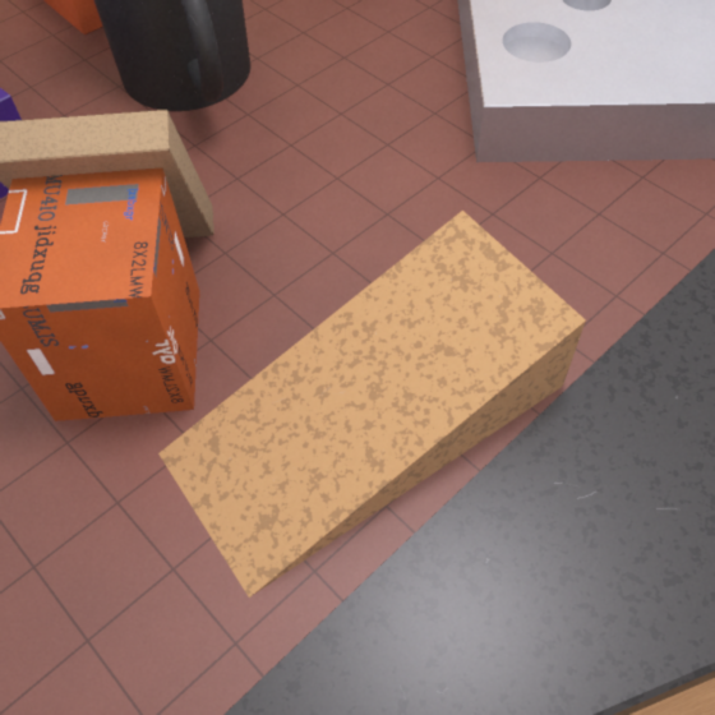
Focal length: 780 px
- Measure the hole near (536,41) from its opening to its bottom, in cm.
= 0.8
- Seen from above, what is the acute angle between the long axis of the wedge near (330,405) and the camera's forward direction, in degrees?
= 57
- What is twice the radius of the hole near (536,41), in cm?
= 3.3
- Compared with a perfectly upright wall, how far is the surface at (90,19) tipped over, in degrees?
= 0
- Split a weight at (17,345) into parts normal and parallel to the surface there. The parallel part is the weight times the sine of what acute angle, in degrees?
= 90
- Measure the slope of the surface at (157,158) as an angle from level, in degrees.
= 65
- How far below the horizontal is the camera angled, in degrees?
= 55
